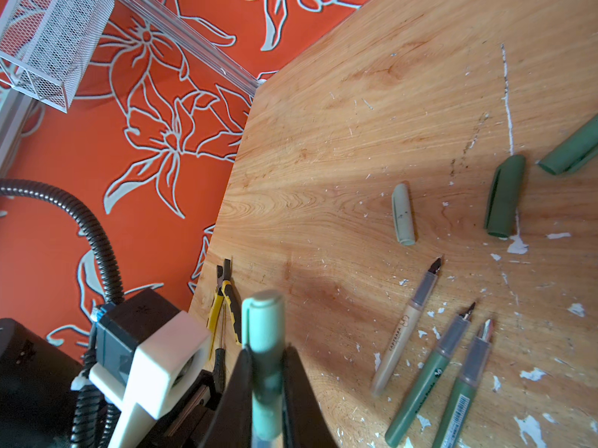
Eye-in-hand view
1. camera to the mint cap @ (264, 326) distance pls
That's 8.4 cm.
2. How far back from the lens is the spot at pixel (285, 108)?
Approximately 52.5 cm.
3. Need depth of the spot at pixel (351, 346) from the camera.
Depth: 26.5 cm.
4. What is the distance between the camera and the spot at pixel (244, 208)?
About 52.9 cm from the camera.
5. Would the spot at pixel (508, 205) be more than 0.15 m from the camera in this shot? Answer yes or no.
Yes.
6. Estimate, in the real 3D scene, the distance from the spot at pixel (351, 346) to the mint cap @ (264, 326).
Roughly 20.9 cm in a straight line.
